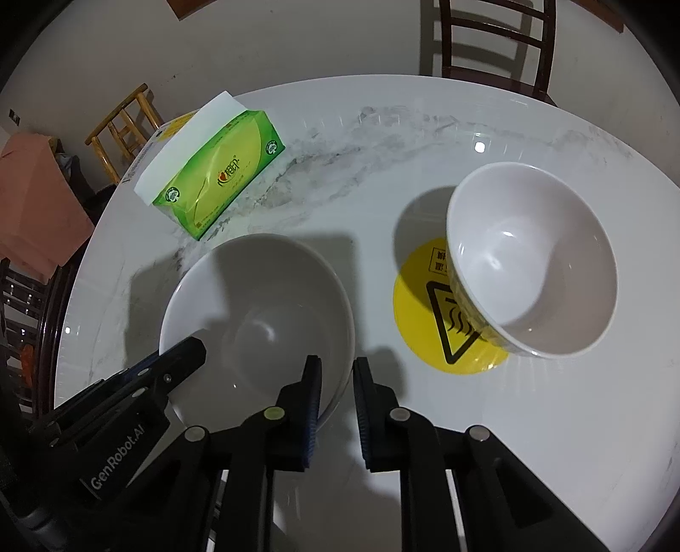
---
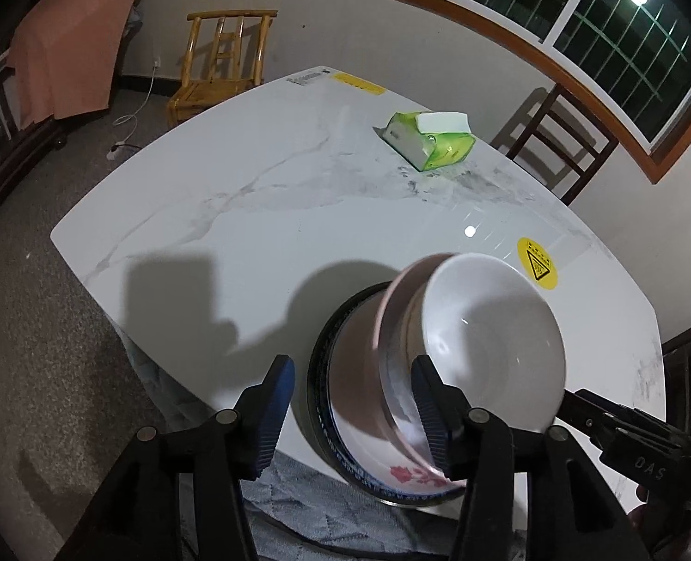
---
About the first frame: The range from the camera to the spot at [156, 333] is 8.2 inches.
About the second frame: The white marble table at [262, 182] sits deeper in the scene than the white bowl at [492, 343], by 5.3 inches.
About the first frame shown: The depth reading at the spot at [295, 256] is 5.3 inches.
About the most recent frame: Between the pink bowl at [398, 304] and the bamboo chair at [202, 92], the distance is 50.0 inches.
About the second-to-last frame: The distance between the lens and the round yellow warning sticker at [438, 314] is 6.3 inches.
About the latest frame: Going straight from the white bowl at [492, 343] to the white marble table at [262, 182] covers 11.5 inches.
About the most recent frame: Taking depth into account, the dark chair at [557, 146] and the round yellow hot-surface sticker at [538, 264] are 36.4 inches apart.
